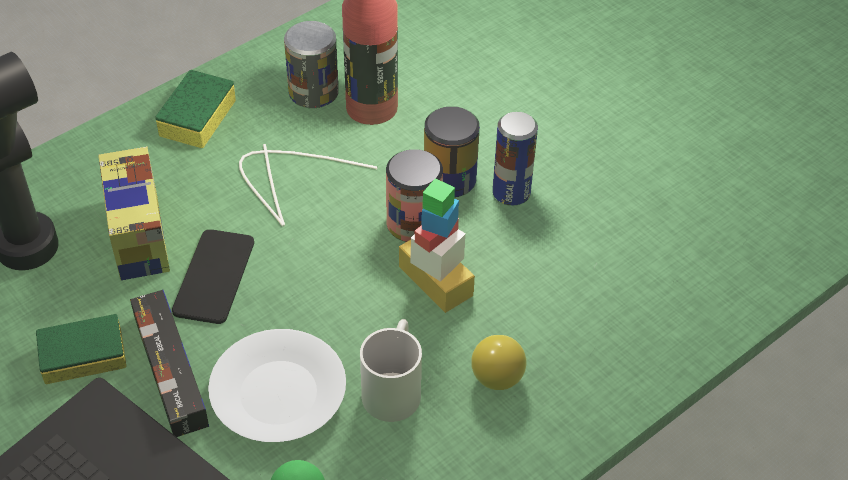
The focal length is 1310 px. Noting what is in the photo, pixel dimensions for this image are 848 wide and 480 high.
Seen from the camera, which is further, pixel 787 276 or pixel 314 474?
pixel 787 276

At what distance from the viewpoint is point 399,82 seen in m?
1.956

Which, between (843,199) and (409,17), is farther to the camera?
(409,17)

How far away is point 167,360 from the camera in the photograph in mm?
1568

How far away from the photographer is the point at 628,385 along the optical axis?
1601mm

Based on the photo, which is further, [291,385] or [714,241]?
[714,241]

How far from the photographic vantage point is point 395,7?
1772 millimetres

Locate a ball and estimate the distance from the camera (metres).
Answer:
(498, 362), 1.547 metres

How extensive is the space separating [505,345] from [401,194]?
25.4 centimetres

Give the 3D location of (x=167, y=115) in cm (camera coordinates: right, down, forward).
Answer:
(-36.2, -17.6, 184.6)

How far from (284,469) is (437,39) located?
2.704 feet

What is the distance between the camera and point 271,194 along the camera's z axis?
1.802m

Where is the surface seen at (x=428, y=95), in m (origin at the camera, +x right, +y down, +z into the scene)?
(0.007, -0.214, 1.938)

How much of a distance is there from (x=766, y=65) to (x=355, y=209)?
0.687 meters

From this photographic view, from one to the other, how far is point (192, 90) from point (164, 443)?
578mm

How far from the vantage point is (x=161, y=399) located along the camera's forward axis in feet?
5.162

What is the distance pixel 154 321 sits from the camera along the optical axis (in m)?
1.607

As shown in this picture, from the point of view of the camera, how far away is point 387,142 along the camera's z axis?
1.872 metres
